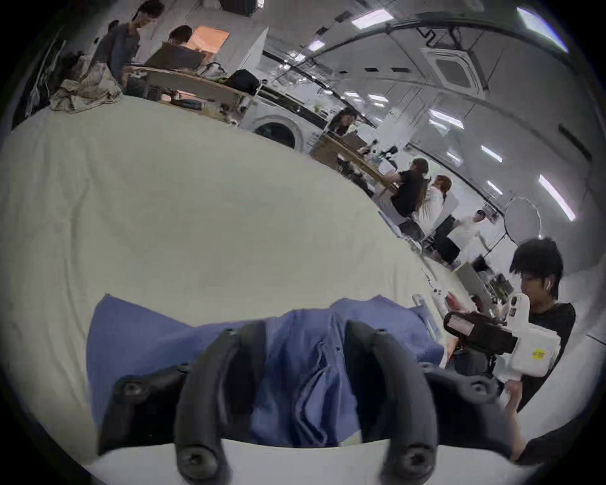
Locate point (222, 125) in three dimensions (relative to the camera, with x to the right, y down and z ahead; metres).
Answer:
(-0.353, -0.514, 0.629)

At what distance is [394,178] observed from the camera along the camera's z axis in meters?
1.520

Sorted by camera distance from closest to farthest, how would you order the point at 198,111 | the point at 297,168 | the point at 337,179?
the point at 297,168 < the point at 337,179 < the point at 198,111

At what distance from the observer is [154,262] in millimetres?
136

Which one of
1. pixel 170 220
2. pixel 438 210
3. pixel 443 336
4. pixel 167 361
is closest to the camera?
pixel 167 361

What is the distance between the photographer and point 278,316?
18.1 centimetres

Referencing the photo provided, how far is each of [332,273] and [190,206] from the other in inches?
9.46

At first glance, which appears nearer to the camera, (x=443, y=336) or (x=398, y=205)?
(x=443, y=336)

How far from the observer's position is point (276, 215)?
1.054 ft

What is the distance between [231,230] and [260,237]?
0.146 feet

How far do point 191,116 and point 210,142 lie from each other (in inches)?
13.56

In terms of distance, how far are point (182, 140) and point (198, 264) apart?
371 millimetres

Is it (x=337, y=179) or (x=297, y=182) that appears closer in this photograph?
(x=297, y=182)

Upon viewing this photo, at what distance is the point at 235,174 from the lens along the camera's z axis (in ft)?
1.148

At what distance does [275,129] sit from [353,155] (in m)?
0.678

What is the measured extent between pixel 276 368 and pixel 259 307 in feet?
0.214

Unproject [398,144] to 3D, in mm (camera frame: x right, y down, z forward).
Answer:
(3534, -3654, 5440)

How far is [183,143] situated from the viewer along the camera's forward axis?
1.074 ft

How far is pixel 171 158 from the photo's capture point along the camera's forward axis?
0.262m

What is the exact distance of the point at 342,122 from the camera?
1793mm

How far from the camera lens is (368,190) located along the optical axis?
13.114 feet

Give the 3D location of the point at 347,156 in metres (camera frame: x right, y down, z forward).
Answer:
(0.369, -0.734, 1.378)

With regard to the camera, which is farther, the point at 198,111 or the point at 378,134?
the point at 378,134
